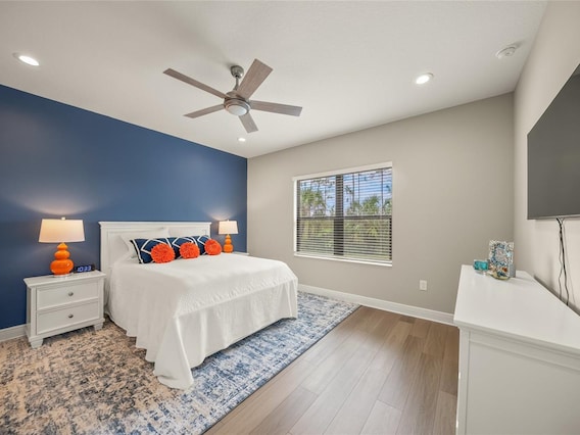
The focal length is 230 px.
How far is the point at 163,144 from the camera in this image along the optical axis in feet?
12.1

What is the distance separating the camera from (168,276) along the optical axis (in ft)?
7.13

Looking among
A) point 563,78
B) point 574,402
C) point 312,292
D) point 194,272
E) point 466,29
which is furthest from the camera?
point 312,292

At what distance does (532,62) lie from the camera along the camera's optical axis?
1.78m

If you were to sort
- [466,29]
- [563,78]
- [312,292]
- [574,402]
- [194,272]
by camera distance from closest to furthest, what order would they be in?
[574,402] → [563,78] → [466,29] → [194,272] → [312,292]

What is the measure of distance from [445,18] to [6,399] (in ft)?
12.9

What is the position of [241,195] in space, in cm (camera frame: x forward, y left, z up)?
(489, 100, 46)

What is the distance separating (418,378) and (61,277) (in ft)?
11.7

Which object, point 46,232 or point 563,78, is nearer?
point 563,78

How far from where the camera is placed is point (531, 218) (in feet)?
5.18

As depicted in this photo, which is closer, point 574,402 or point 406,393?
point 574,402

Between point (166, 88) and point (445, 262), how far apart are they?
3.65 meters

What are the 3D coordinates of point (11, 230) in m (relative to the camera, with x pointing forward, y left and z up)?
(2.50, 2.90, -0.13)

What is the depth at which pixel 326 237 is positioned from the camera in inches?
156

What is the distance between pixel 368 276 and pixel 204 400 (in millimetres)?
2483

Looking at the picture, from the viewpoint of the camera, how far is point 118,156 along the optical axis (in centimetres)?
325

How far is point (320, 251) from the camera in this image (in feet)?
13.3

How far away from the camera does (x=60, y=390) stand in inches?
67.7

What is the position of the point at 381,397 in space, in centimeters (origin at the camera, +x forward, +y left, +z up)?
(165, -65, -127)

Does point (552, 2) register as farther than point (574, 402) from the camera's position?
Yes

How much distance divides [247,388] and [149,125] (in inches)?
138

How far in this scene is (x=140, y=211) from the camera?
3472 mm

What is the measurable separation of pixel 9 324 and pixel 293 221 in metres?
3.62
